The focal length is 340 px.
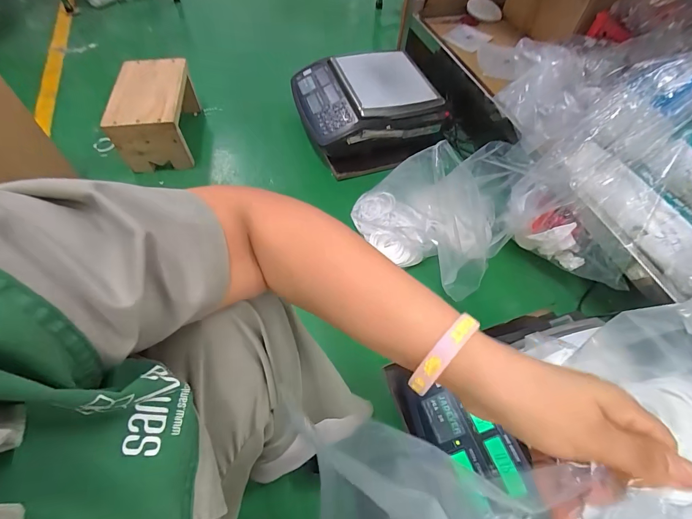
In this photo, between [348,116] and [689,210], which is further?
[348,116]

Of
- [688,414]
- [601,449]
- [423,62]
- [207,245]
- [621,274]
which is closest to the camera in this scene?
[601,449]

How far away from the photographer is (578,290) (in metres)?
0.780

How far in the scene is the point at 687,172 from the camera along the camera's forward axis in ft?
1.834

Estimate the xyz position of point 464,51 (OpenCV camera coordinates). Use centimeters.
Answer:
(34.8, -61.3, 99.8)

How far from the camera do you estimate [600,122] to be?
62.3cm

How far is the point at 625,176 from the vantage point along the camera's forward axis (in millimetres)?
608

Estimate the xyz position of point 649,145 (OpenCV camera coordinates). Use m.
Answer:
(0.513, -0.192, 0.572)

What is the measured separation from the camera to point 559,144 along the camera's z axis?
2.197 feet

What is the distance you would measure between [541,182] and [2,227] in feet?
2.427

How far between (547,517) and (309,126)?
912mm

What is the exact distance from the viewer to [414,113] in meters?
0.909

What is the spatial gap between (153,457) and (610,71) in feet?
3.478

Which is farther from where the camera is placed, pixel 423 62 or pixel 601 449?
pixel 423 62

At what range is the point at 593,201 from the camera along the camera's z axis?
0.648 metres

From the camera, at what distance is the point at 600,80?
2.545 feet

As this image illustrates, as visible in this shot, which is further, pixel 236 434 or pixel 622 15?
pixel 622 15

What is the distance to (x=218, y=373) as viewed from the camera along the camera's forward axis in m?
0.267

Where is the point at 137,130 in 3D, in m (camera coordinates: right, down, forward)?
(-0.512, -0.316, 0.833)

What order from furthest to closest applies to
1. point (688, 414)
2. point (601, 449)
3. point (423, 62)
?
point (423, 62)
point (688, 414)
point (601, 449)

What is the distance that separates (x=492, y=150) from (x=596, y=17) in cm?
64.7

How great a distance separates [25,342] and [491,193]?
2.678ft

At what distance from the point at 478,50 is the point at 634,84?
47.6 centimetres
